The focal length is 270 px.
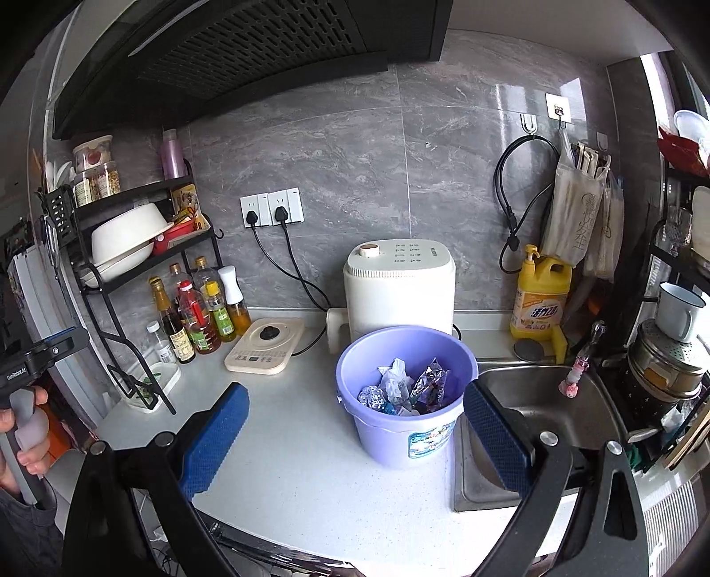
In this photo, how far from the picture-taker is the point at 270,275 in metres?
0.748

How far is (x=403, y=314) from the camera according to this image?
446 millimetres

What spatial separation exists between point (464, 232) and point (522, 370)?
351mm

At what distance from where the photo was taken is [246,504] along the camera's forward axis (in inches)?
12.68

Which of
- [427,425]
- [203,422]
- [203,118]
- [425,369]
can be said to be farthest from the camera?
[203,118]

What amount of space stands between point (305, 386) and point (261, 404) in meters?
0.105

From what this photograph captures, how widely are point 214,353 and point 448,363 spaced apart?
62.3 centimetres

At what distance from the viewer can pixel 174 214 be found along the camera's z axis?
0.688 m

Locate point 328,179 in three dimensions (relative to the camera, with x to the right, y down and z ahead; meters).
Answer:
(-0.063, -0.291, 0.591)

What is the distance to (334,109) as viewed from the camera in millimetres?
504

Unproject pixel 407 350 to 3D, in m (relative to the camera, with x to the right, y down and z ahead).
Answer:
(0.089, 0.079, 0.450)

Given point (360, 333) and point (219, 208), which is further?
point (219, 208)

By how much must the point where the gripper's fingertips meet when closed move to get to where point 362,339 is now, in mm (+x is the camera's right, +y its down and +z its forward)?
(11, 18, 293)

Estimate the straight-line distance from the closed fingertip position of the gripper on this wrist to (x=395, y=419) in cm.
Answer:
18.2

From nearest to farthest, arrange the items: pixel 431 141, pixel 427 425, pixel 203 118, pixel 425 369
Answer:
pixel 427 425, pixel 425 369, pixel 431 141, pixel 203 118

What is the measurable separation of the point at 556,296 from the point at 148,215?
91.7 centimetres

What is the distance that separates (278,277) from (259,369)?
0.275m

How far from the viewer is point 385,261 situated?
0.467 metres

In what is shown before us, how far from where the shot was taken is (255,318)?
31.87 inches

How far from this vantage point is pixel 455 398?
0.366 meters

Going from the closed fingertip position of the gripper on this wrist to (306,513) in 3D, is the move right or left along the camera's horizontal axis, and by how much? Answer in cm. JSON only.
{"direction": "left", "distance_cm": 7.3}

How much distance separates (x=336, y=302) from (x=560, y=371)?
2.032ft

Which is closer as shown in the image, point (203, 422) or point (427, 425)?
point (203, 422)

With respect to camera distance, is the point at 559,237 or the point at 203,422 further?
the point at 559,237

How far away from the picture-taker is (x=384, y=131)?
1.680ft

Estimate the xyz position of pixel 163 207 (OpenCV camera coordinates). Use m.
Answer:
(-0.580, -0.291, 0.638)

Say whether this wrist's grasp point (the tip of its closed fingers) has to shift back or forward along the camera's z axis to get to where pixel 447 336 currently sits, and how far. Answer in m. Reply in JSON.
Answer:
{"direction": "forward", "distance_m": 0.277}
